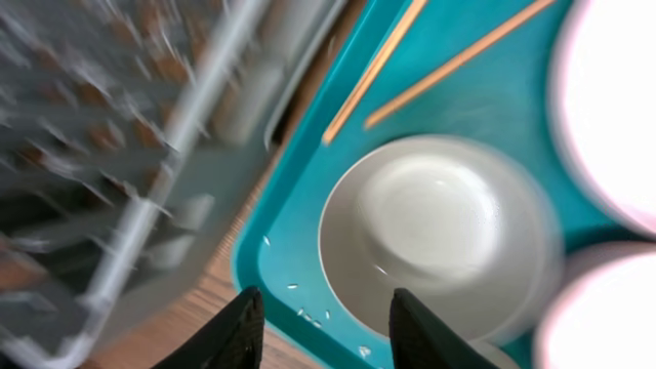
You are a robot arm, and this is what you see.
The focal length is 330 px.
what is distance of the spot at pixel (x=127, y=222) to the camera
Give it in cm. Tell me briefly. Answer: From where the picture was taken, the spot at pixel (x=127, y=222) is about 15.9 centimeters away.
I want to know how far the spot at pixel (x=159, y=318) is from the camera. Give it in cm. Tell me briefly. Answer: The spot at pixel (x=159, y=318) has a depth from the camera of 29.8 centimeters.
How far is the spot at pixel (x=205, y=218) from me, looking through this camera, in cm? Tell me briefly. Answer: The z-distance from the camera to the spot at pixel (x=205, y=218) is 20.8 centimeters.
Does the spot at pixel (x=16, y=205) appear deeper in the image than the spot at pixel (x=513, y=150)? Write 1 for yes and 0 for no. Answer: 1
